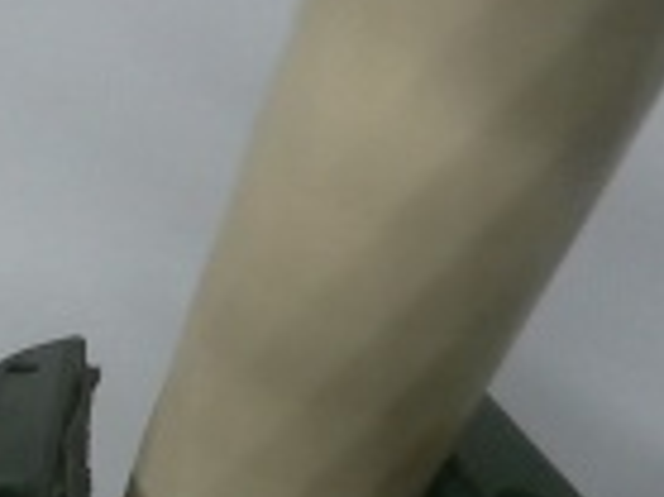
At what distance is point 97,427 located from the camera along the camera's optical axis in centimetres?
18.2

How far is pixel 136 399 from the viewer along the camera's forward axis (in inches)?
7.25

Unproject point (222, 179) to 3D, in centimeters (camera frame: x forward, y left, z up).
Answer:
(20.4, 2.2, 1.3)

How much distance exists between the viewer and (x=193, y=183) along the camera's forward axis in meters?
0.204

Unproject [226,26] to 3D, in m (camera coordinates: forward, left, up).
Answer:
(0.220, 0.022, 0.045)

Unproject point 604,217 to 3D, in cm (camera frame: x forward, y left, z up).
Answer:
(20.1, -4.7, 0.5)

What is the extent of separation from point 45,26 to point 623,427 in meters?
0.139

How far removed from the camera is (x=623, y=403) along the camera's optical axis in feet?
0.608

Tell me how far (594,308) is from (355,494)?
0.123 meters

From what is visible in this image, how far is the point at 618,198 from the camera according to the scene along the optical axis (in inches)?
8.01

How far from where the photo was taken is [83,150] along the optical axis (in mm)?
207

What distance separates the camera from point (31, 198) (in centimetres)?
20.2

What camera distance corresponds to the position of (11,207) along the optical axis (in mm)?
202

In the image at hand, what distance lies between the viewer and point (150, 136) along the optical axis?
209 mm
